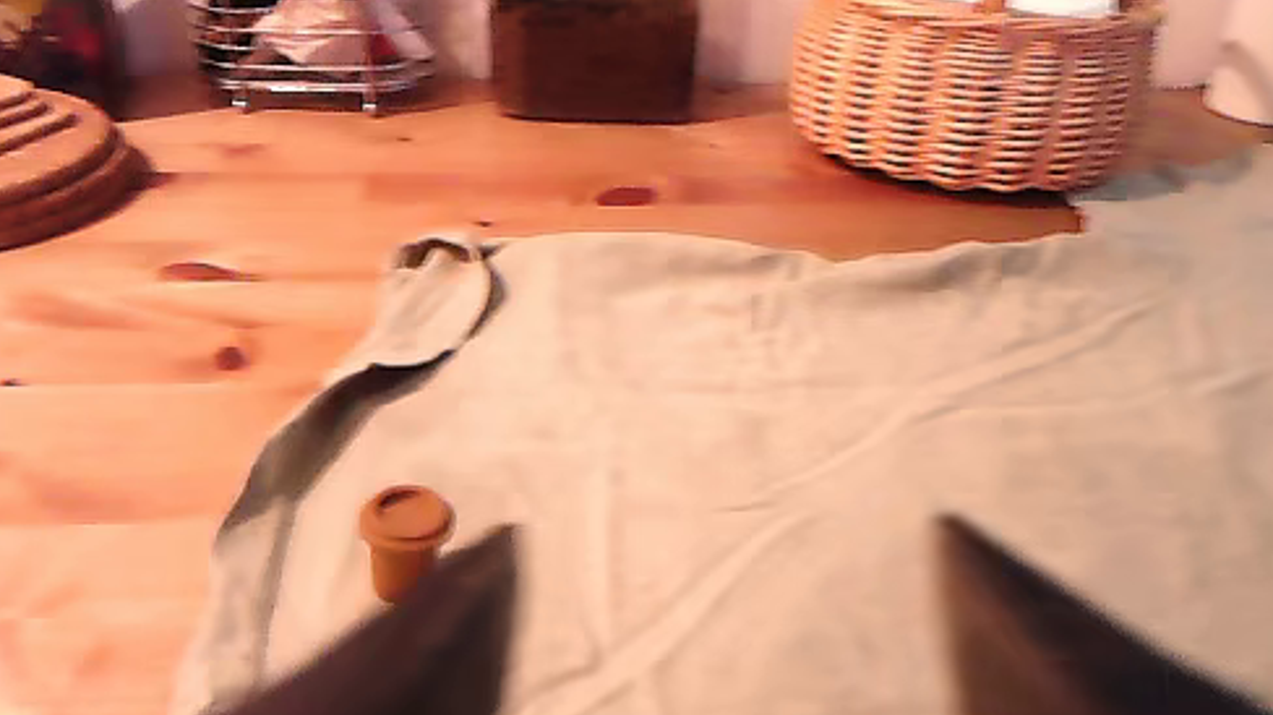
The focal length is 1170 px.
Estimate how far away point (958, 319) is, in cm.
58.4
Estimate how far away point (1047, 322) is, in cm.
58.8
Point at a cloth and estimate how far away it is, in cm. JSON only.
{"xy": [877, 416], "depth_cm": 50.7}
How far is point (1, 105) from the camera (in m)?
0.634
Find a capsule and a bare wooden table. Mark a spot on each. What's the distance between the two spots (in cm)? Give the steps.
Capsule: pixel (403, 544), depth ≈ 38.0 cm
Bare wooden table: pixel (71, 416), depth ≈ 47.8 cm
Offset across the image ≈ 15.9 cm
Depth offset = 47.8 - 38.0 = 9.8 cm
Straight-line distance = √(offset across the image² + depth offset²) = √(15.9² + 9.8²) = 18.7 cm
